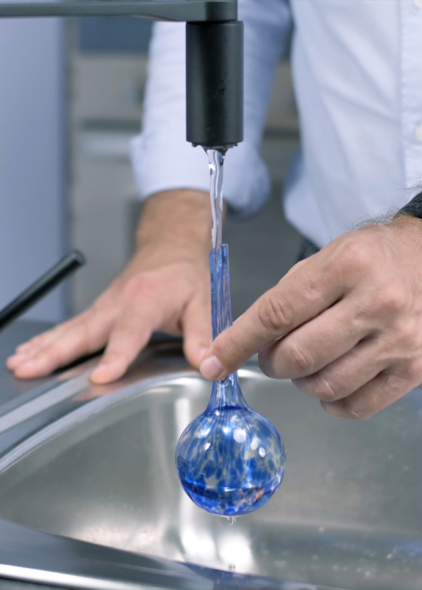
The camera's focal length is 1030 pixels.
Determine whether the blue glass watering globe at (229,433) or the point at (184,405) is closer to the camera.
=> blue glass watering globe at (229,433)
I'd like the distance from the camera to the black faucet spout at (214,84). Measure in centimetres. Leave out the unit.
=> 69.1
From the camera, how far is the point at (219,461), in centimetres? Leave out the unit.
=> 73.9
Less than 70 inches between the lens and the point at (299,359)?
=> yes
